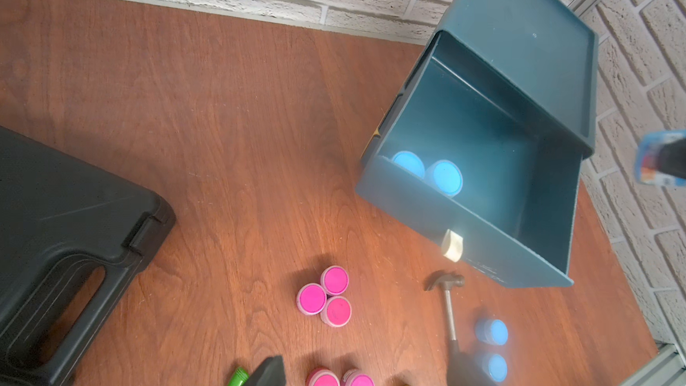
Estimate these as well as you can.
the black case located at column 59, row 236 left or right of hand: Left.
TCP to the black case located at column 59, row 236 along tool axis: 5 in.
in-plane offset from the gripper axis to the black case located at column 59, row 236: Left by 10 in, then down by 1 in.
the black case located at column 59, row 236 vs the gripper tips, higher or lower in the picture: Higher.
